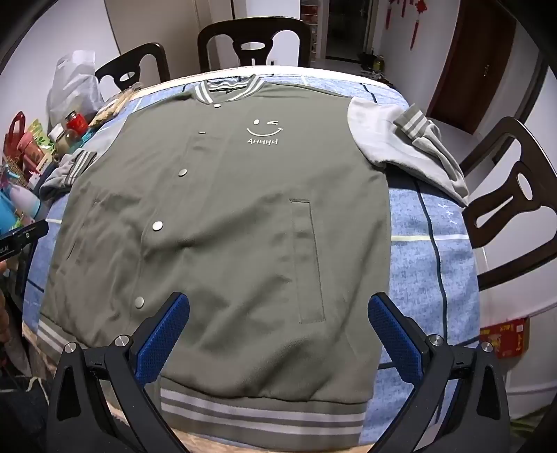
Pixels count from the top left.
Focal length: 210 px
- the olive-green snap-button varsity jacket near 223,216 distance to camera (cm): 25
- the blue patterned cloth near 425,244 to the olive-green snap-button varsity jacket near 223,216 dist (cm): 26
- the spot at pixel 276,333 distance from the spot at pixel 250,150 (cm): 26
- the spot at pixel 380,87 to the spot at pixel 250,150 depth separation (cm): 11
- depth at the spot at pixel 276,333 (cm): 18
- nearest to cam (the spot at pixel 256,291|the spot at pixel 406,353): spot at pixel 406,353
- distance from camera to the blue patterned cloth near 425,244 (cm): 24
